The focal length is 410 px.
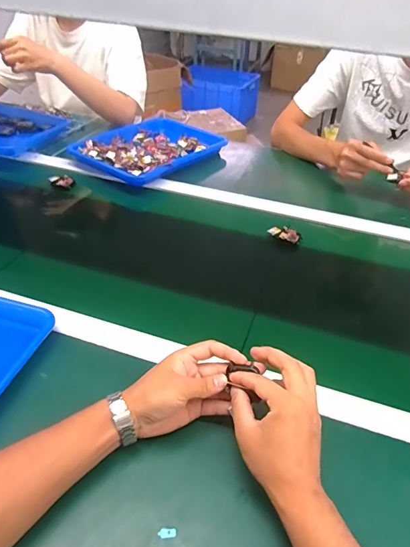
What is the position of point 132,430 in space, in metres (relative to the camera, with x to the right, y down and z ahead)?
(-0.074, 0.160, 0.410)

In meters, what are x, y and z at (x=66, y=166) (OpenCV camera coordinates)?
(-0.316, -0.241, 0.965)

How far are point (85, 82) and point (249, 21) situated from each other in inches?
31.92

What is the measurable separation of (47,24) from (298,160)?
30.35 inches

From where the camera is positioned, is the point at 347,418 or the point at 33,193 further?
the point at 33,193

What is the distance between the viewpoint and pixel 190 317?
684 mm

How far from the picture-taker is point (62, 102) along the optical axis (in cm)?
125.6

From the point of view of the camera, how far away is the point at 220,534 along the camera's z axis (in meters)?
0.370

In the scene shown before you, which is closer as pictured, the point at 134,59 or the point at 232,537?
the point at 232,537

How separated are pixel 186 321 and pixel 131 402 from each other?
11.32 inches

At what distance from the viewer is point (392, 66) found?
954 mm

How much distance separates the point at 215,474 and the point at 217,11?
40.8 cm

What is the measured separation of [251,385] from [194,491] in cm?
12.0

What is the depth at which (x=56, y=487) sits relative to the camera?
370 millimetres

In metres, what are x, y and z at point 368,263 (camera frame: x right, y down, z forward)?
(0.425, -0.022, 1.069)

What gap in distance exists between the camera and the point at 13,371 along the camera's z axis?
0.472 metres

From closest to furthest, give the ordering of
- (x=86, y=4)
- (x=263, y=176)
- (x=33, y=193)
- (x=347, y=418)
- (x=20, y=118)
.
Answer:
(x=86, y=4) < (x=347, y=418) < (x=263, y=176) < (x=20, y=118) < (x=33, y=193)

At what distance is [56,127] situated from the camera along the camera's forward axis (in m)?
1.030

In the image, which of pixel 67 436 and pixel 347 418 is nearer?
pixel 67 436

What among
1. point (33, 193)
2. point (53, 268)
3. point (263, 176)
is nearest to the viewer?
point (53, 268)

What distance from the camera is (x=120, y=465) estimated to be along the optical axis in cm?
40.9

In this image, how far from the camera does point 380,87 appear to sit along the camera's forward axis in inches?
38.90

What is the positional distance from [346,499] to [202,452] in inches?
6.05
